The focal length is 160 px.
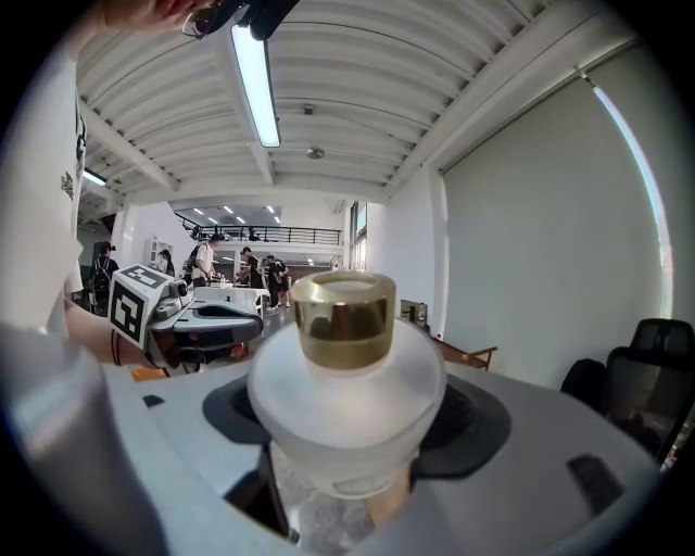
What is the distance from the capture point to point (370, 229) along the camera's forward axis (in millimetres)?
3903

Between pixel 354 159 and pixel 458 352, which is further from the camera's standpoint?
pixel 354 159

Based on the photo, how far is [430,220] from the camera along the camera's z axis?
168.7cm

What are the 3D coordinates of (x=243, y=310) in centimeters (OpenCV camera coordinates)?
(-13.8, 4.2, 19.2)

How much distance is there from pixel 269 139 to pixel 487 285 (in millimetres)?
2446

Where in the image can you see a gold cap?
(343,316)

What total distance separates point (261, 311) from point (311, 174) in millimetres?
2618

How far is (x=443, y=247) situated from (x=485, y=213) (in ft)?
1.879

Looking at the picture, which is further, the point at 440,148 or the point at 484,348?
the point at 440,148

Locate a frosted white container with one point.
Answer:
(345, 374)

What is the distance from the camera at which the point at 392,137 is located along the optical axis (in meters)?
1.604

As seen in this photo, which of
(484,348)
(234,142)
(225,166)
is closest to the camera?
(484,348)

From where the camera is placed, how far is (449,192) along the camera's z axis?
63.56 inches

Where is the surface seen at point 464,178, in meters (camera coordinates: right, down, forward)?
(1.213, -1.047, 1.370)

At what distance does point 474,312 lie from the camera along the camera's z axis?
1298 mm

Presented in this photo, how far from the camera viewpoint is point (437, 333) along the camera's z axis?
1.619 m

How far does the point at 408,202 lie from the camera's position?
2.155 meters

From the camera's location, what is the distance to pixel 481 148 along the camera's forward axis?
107.7 cm

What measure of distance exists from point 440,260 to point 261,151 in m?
2.446
